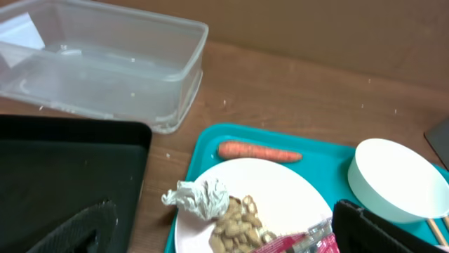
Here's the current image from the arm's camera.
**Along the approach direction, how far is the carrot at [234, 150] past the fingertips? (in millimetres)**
199 millimetres

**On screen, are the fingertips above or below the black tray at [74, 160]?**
Below

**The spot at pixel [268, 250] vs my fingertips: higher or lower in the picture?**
Lower

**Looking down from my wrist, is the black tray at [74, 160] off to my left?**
Yes

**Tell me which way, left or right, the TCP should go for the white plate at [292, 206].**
Right

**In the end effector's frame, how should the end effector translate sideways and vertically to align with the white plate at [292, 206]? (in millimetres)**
Right: 84 millimetres, down: 143 millimetres

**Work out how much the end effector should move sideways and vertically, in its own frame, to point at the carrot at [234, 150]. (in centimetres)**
Right: 1.3 centimetres, down: 9.5 centimetres

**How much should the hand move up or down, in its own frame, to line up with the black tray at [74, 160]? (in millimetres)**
Down: 98 millimetres

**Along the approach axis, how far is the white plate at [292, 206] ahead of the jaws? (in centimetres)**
14.2 centimetres

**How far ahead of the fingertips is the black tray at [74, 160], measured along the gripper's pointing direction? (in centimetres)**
17.6 centimetres

